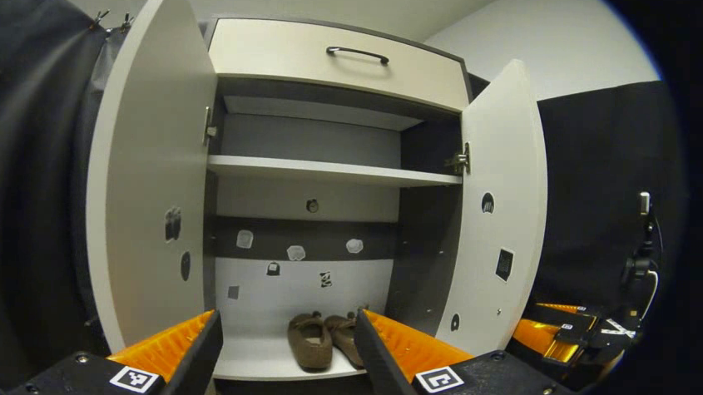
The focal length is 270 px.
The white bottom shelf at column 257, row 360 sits 40.9 centimeters from the camera.
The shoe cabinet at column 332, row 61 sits 35.2 centimeters from the camera.
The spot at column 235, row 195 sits 54.6 centimeters from the camera.
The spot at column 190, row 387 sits 6.6 centimeters from the camera.
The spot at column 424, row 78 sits 40.2 centimeters from the camera.
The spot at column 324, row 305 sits 61.1 centimeters from the camera.
